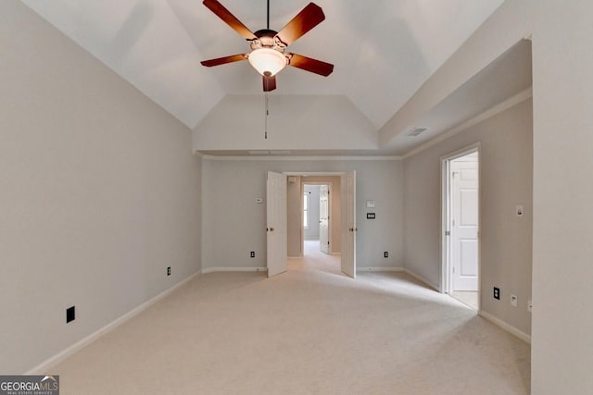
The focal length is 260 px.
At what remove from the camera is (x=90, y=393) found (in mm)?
1793

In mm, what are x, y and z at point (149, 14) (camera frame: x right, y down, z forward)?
(-1433, -1790, 2537)

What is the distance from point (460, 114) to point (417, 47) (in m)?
0.96

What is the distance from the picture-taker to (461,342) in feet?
8.11

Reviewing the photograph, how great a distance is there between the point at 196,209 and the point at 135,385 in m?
3.40

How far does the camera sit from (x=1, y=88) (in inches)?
68.2

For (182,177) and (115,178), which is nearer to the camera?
(115,178)

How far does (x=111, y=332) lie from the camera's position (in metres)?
2.66

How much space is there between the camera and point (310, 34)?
3.07 metres

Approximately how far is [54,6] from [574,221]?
12.3 ft

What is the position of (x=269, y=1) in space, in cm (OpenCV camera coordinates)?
(-27, -192, 254)

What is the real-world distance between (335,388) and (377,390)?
29 centimetres

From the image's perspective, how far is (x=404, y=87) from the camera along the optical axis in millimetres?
3203

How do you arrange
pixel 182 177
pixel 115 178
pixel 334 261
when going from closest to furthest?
pixel 115 178
pixel 182 177
pixel 334 261

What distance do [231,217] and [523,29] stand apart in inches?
191

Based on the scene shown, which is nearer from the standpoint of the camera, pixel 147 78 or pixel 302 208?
pixel 147 78

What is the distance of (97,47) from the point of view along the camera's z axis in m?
2.46

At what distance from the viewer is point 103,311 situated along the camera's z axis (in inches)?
103

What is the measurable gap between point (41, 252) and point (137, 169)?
142cm

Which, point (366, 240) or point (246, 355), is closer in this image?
point (246, 355)

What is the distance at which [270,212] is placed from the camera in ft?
16.3

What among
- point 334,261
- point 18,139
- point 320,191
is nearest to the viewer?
point 18,139

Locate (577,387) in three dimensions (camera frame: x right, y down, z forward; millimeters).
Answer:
(1494, 1009, 1381)
